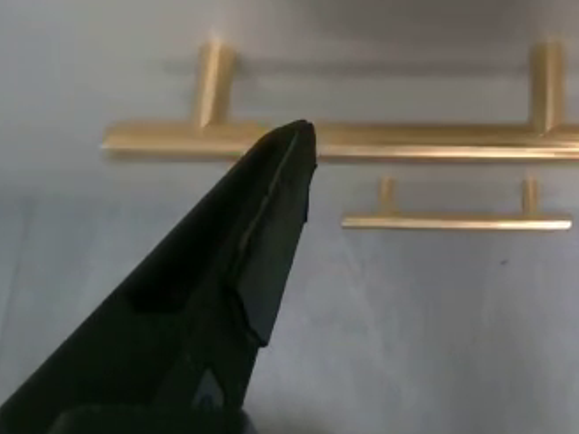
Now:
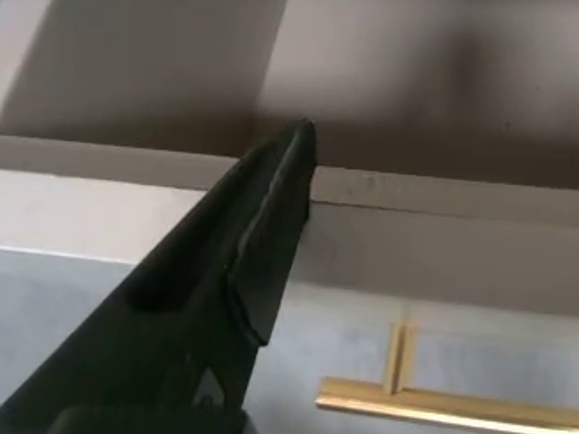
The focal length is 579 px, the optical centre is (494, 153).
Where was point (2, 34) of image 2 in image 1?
out of view
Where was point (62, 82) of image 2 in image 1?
out of view
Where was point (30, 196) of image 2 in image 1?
out of view
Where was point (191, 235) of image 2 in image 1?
on the gripper
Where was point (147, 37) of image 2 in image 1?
out of view
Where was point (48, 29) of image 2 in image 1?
out of view
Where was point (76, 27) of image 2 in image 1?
out of view
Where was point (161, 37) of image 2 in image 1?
out of view
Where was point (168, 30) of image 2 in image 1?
out of view
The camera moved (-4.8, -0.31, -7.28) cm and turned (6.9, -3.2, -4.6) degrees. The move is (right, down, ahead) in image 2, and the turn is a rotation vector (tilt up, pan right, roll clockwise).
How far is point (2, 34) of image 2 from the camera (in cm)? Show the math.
Match in image 1: out of view, so can't triangulate
Depth ≈ 18.1 cm
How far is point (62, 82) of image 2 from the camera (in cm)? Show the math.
Match in image 1: out of view, so can't triangulate
Depth ≈ 19.4 cm
